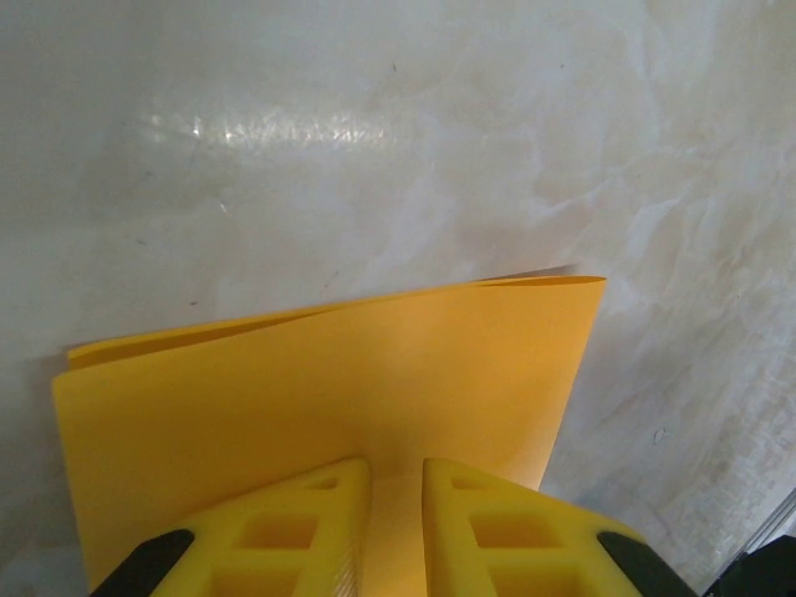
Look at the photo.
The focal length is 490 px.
The arm's lateral step to align the jaws with the orange sheet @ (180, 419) is 1.1 inches to the left.
